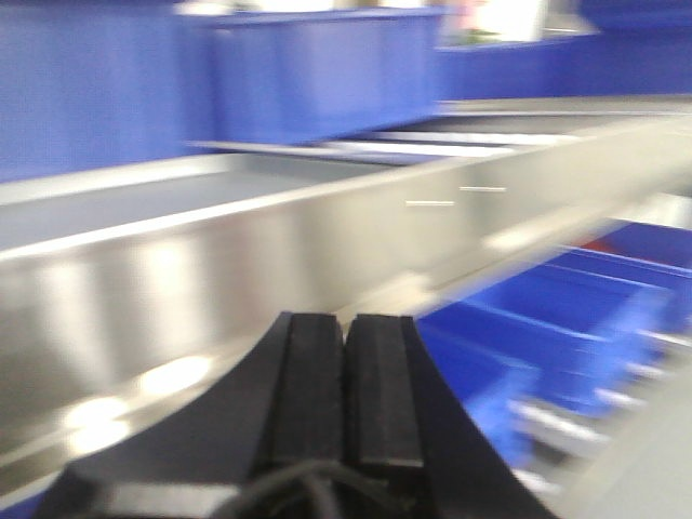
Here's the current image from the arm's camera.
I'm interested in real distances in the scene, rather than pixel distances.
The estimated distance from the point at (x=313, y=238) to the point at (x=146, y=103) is 16 in.
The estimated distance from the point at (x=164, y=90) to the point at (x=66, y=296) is 18 in.
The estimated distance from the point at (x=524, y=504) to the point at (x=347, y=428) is 1 in.
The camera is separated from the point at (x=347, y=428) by 3 in.
